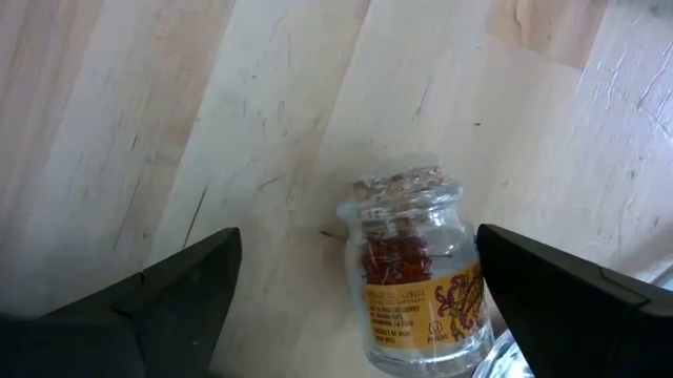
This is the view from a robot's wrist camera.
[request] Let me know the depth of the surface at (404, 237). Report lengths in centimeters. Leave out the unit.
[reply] 9.2
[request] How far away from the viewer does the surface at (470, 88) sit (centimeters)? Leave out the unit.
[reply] 12.4
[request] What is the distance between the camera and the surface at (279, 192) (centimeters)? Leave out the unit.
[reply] 12.2
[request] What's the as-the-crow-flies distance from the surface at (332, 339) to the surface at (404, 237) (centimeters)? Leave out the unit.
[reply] 5.9
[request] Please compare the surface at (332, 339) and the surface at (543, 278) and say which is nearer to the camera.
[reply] surface at (543, 278)
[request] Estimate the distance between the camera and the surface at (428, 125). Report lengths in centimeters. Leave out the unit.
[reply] 12.4
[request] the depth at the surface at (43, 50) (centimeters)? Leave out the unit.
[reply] 11.4
